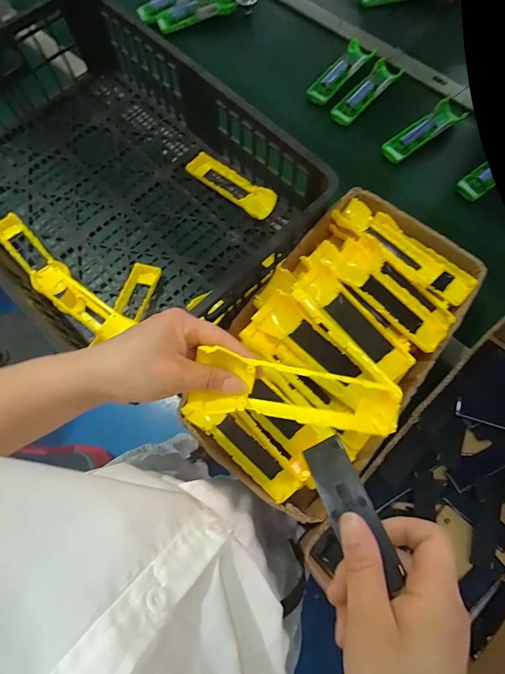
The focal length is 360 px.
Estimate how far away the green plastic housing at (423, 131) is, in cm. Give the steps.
Edge pixels: (383, 156), (453, 108)
Physical size ≈ 15.5 cm
Size in pixels = sqrt((453 - 383)^2 + (156 - 108)^2) = 85 px
Distance from the camera = focal length * physical size / size in pixels = 360 * 15.5 / 85 = 65.6 cm
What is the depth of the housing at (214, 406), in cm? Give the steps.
Edge pixels: (197, 391), (391, 433)
Physical size ≈ 15.7 cm
Size in pixels = sqrt((391 - 197)^2 + (433 - 391)^2) = 198 px
Distance from the camera = focal length * physical size / size in pixels = 360 * 15.7 / 198 = 28.5 cm
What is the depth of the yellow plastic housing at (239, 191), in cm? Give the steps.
Edge pixels: (187, 163), (273, 210)
Physical size ≈ 16.6 cm
Size in pixels = sqrt((273 - 187)^2 + (210 - 163)^2) = 98 px
Distance from the camera = focal length * physical size / size in pixels = 360 * 16.6 / 98 = 61.0 cm
